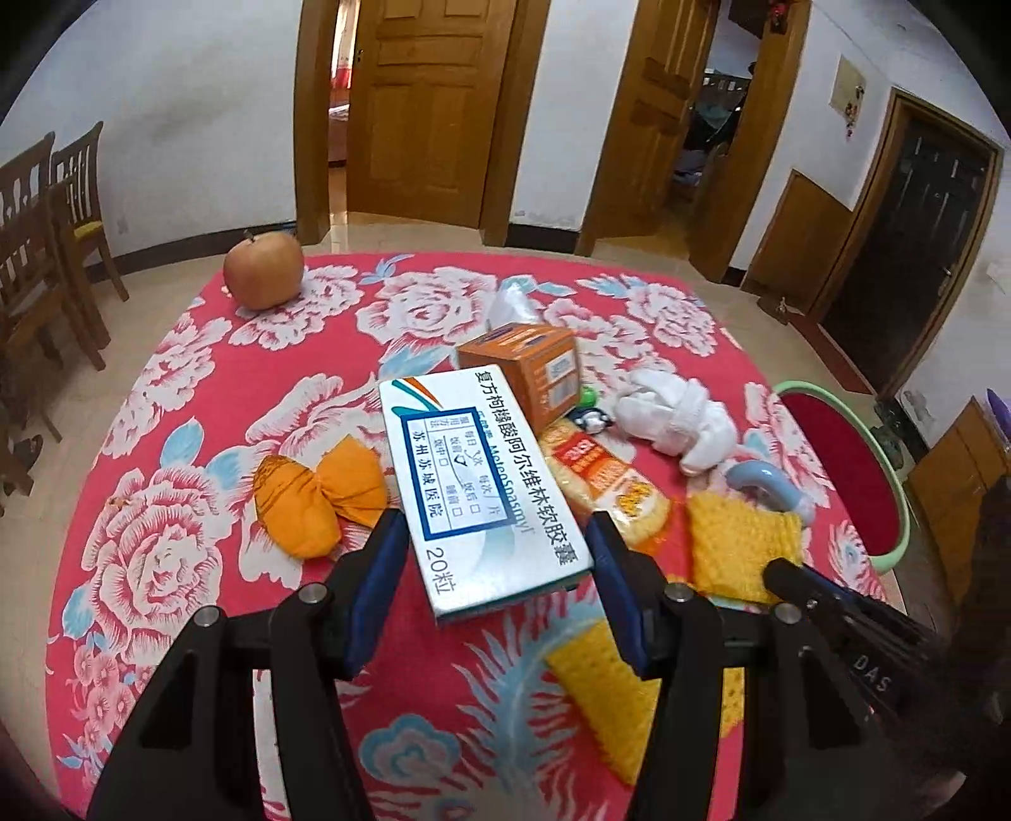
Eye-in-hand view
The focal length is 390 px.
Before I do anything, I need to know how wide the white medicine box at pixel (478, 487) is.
I'd say 4.9 cm.

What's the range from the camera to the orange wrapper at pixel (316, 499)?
About 15.2 cm from the camera.

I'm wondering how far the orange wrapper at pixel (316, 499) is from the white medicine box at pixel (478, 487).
Roughly 8.1 cm.

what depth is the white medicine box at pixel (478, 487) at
11.9 cm or so.

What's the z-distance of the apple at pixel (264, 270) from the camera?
Roughly 24.5 cm.

